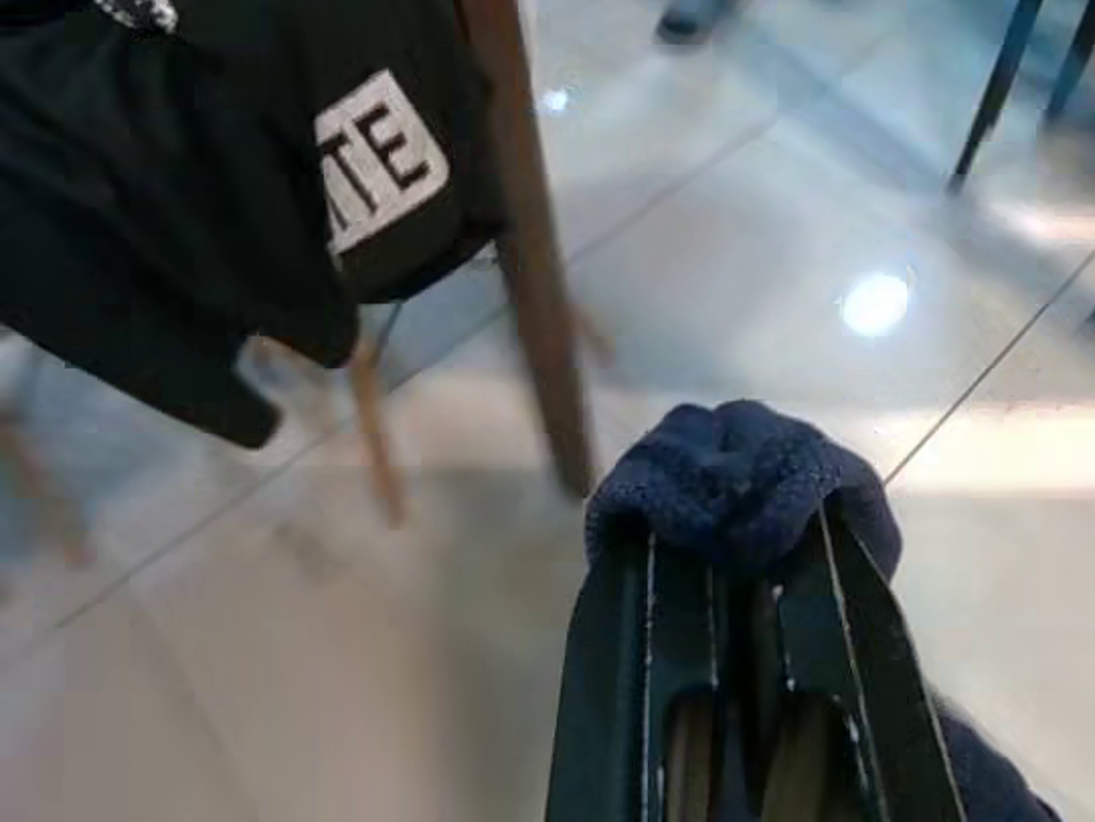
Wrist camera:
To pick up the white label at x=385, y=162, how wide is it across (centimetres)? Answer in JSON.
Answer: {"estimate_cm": 6.0}
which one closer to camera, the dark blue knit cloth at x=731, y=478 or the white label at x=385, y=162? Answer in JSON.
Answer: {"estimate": "dark blue knit cloth"}
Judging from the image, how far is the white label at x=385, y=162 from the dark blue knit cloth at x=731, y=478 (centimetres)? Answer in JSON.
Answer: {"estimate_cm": 39.5}
